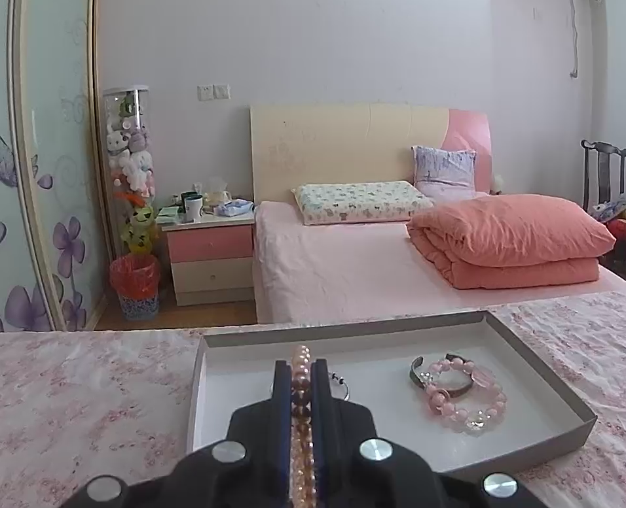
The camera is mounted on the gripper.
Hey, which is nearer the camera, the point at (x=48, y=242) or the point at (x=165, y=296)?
The point at (x=48, y=242).
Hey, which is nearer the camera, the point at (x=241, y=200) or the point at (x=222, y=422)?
The point at (x=222, y=422).
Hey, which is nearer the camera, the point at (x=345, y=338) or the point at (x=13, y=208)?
The point at (x=345, y=338).
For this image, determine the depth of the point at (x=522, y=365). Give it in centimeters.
36.6 cm.
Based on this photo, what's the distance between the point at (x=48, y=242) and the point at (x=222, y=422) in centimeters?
150.8 cm.
